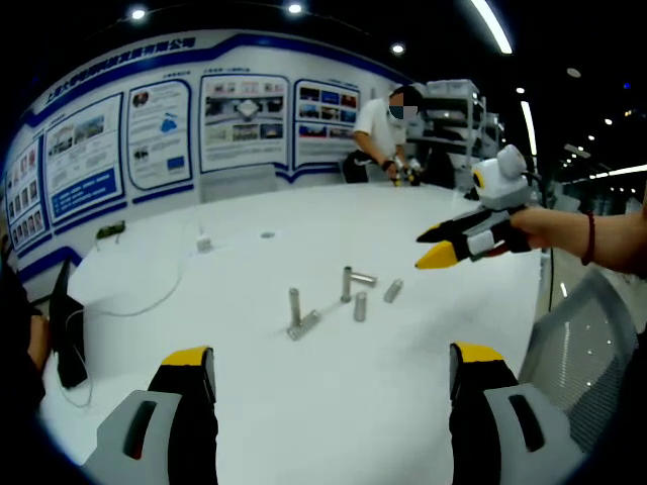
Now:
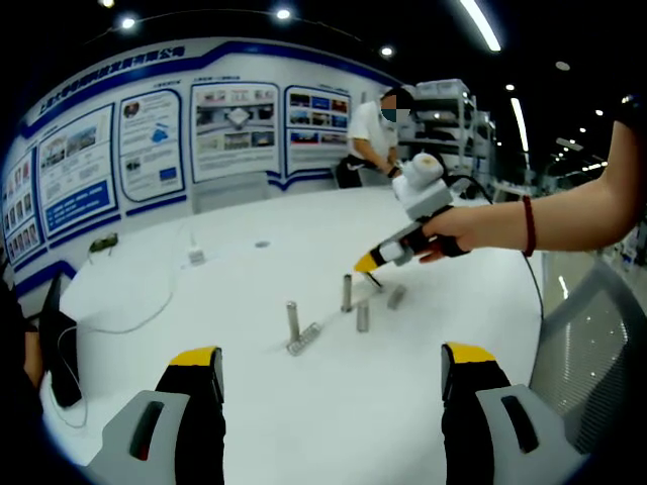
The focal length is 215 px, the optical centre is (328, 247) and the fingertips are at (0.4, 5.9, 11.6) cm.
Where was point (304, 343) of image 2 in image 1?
[304, 329]
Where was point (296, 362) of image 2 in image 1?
[297, 347]
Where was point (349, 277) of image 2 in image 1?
[349, 269]
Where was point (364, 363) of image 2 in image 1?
[359, 350]
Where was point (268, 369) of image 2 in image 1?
[269, 352]
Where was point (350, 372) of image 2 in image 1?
[346, 358]
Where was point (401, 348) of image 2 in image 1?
[395, 338]
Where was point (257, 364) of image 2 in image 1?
[258, 347]
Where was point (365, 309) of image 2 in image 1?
[363, 300]
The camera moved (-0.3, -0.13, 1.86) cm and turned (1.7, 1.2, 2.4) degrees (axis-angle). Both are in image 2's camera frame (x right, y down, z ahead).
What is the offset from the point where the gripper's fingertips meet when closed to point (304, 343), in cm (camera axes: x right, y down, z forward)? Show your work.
Match in image 1: (304, 329)
Lens distortion: small
Without the rotation = (304, 329) rotated by (-1.7, -1.2, -2.4) degrees = (303, 338)
Disparity in y = 338 - 343 = -5 px, too small to triangulate
Depth by eye: about 24.3 cm
Right of the camera: about -2.9 cm
Down from the camera: about 11.7 cm
From the fingertips = (right, down, depth) - fingertips = (-2.9, 11.7, 24.3) - (0.4, 5.9, 11.6) = (-3.3, 5.8, 12.7) cm
Between the fingers? no
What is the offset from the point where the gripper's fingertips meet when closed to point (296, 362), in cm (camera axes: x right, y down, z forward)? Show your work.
Match in image 1: (297, 347)
Lens distortion: too large to triangulate
Depth by eye: about 21.9 cm
Right of the camera: about -3.6 cm
Down from the camera: about 13.1 cm
From the fingertips = (right, down, depth) - fingertips = (-3.6, 13.1, 21.9) - (0.4, 5.9, 11.6) = (-4.0, 7.2, 10.3) cm
Between the fingers? no
